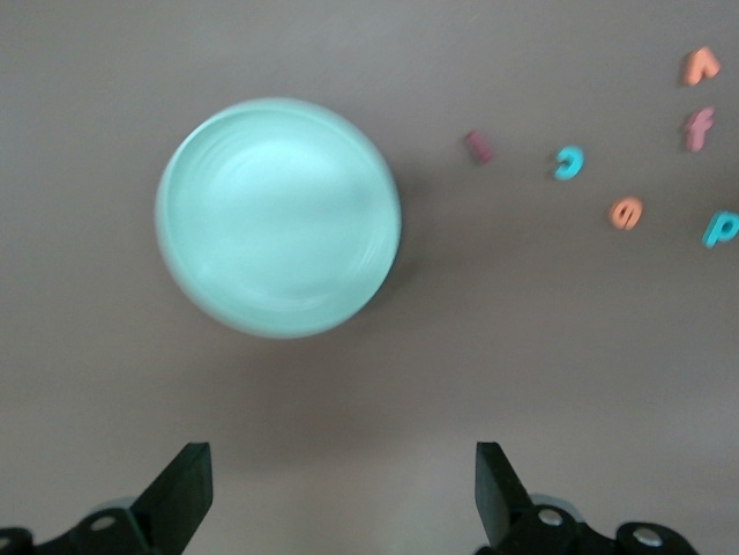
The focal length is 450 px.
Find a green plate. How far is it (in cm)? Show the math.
Position in the image: (280, 217)
Opposite edges: (192, 132), (364, 304)
Apparent span = √((364 - 192)² + (304 - 132)²) = 243 px
True span ≈ 19.8 cm
Depth = focal length × true span / apparent span = 450 × 19.8 / 243 = 36.7 cm
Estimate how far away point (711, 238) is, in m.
0.415
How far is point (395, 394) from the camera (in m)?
0.461
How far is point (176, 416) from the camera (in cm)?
45.7
